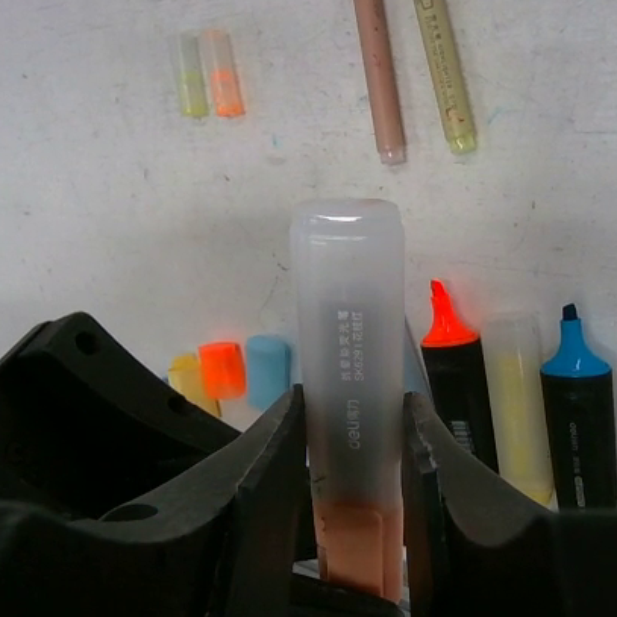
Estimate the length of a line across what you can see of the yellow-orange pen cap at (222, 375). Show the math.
Actual size ≈ 3.2 cm
Edge pixels: (220, 344), (225, 398)
Apparent size = √((225 − 220)² + (398 − 344)²) = 54 px
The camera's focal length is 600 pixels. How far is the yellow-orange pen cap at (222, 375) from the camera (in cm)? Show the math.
Distance from the camera = focal length × actual size ÷ apparent size = 600 × 3.2 ÷ 54 = 35.6 cm
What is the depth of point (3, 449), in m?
0.150
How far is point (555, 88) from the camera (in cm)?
21.8
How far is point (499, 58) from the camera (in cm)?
22.6
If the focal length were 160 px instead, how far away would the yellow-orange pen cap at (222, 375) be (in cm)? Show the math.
Distance from the camera = focal length × actual size ÷ apparent size = 160 × 3.2 ÷ 54 = 9.5 cm
